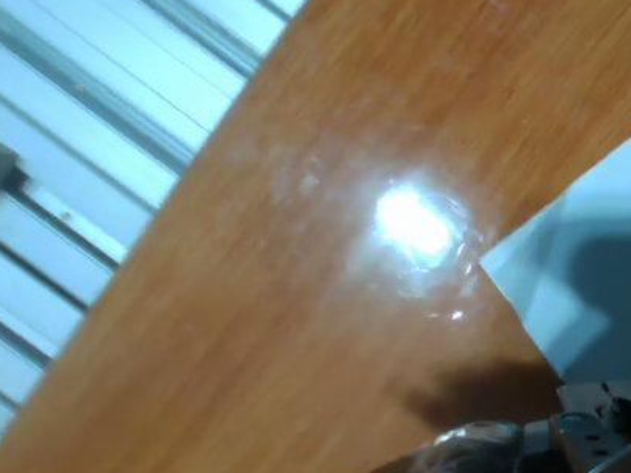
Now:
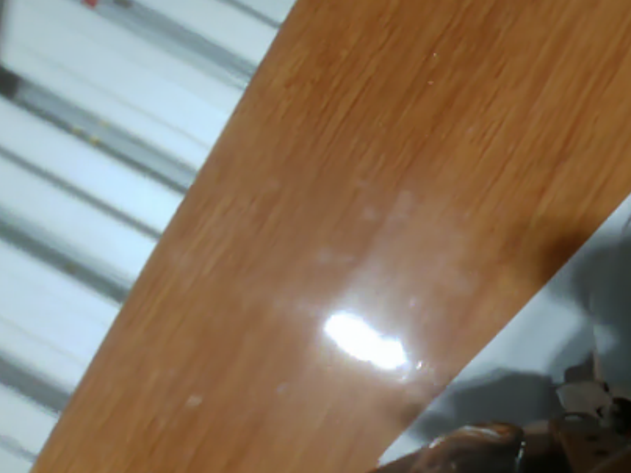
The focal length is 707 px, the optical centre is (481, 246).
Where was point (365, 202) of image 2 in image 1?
[491, 16]
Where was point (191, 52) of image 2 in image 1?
out of view
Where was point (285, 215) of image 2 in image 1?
[412, 16]
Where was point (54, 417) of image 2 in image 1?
[166, 174]
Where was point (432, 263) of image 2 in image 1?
[547, 87]
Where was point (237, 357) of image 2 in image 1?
[347, 146]
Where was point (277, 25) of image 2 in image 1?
out of view
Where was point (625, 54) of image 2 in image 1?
out of view
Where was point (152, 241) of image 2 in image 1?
[281, 22]
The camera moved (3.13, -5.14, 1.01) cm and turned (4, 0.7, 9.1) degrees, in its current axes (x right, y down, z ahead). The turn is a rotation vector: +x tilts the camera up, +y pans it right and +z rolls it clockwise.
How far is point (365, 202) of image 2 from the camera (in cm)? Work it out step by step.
Match in image 1: (491, 16)
Lens distortion: small
With the camera's turn undone = (491, 16) rotated by (-4, -0.7, -9.1) degrees = (450, 71)
Shift in y = 71 - 202 = -131 px
Pixels from centre = 71 - 246 = -175 px
Depth = (focal length × move down - pixels from centre × move ahead) / shift = (707 × (-5.14) - (-175) × 1.01) / (-131) = (-3633.98 - (-176.75)) / (-131) = -3457.23 / (-131) = 26.4 cm
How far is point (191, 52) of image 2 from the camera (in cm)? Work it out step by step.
Match in image 1: out of view, so can't triangulate
Depth by eye ≈ 26.9 cm
